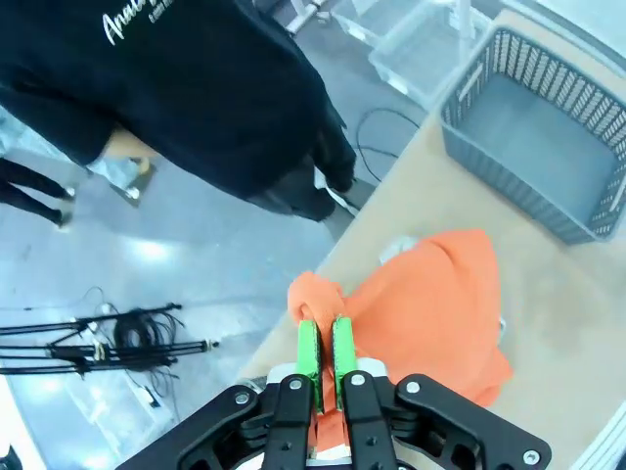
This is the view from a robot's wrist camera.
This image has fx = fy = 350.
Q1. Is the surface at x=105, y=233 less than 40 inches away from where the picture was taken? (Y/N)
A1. N

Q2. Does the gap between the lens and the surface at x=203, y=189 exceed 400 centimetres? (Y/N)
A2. N

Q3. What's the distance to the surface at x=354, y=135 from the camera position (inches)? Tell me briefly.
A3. Looking through the camera, the surface at x=354, y=135 is about 62.2 inches away.

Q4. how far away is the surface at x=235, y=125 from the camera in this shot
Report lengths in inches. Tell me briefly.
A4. The z-distance from the camera to the surface at x=235, y=125 is 22.6 inches.

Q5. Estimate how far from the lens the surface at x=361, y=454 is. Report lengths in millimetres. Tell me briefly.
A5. The surface at x=361, y=454 sits 73 millimetres from the camera.

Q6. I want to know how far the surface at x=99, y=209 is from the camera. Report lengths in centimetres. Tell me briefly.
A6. From the viewpoint of this photo, the surface at x=99, y=209 is 212.8 centimetres away.

